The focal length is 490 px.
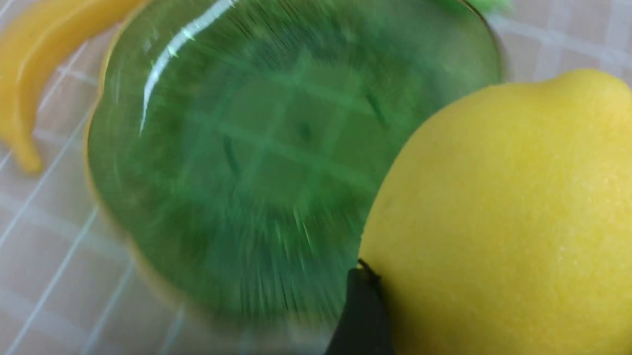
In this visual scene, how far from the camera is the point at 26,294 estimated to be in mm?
276

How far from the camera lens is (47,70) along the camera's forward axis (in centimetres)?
33.7

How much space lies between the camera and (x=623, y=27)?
1.070 ft

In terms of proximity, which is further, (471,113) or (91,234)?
(91,234)

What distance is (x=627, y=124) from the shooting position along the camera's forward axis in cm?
9.1

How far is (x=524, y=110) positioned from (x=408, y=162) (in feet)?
0.08

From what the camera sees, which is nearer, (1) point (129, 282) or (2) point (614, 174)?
(2) point (614, 174)

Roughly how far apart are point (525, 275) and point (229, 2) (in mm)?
292

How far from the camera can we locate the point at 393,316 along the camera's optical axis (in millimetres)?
95

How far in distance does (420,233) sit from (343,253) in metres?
0.17

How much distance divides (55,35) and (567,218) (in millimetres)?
344

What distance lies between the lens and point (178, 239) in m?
0.27

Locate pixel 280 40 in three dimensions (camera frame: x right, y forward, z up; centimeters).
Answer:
(-2.4, 32.6, 9.1)

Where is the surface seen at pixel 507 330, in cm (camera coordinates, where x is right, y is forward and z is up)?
(3.3, 8.5, -2.6)

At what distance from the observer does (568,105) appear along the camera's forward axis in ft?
0.30

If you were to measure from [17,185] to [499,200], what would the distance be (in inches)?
12.17

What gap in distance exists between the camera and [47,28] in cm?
32.6

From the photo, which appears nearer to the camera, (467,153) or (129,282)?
(467,153)

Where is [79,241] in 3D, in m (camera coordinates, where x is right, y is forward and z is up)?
(-0.139, 0.288, -0.038)

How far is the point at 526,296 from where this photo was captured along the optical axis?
0.08 metres

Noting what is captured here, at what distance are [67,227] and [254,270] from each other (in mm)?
120
